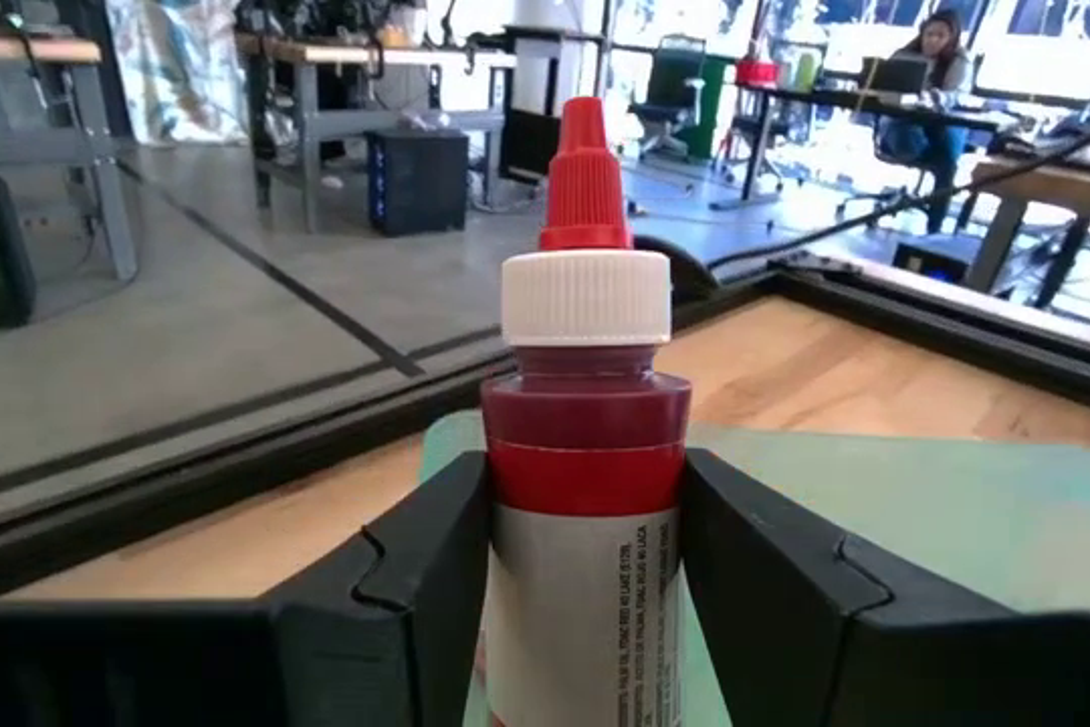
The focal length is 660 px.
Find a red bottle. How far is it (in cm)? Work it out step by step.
Position in the image: (586, 417)
Opposite edges: (485, 411), (687, 411)
Size in pixels = 687 − 485 = 202 px
Physical size ≈ 3.0 cm
Distance from the camera = focal length × physical size / size in pixels = 660 × 3.0 / 202 = 9.8 cm
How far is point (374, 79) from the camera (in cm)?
309.5
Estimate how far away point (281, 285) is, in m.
2.541
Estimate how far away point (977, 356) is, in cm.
45.2
